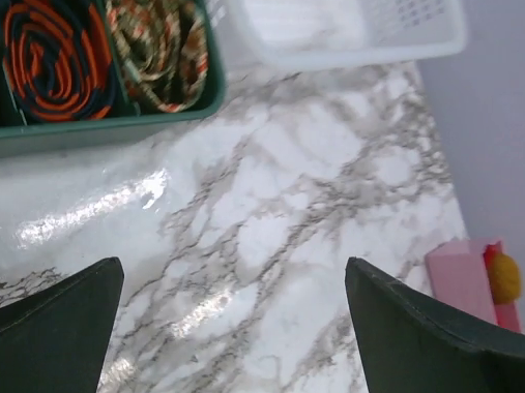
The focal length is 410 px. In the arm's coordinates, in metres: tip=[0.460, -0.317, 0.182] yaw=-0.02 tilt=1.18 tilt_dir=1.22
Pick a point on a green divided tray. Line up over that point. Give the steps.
Green divided tray: pixel (122, 126)
Spot straight below the gripper: (92, 280)
Offset right in the image ≈ -0.016 m (measured parallel to the ground, though from here the point appears right of the landing spot)
Offset up in the image ≈ 0.079 m
Image right, in the arm's axes = (cos(yaw), sin(yaw)) = (cos(-0.02), sin(-0.02)) = (1.000, -0.020)
Image up, in the arm's axes = (-sin(yaw), cos(yaw)) = (0.020, 1.000)
Move = offset right × image right + offset up × image up = -0.016 × (1.000, -0.020) + 0.079 × (0.020, 1.000) = (-0.014, 0.079) m
Goal = tip + move = (0.460, -0.317) + (-0.014, 0.079) = (0.446, -0.238) m
Length of the move = √((-0.014)² + 0.079²) = 0.080 m
Lined up before the move (within 0.02 m)? 0.080 ≥ 0.02, so no
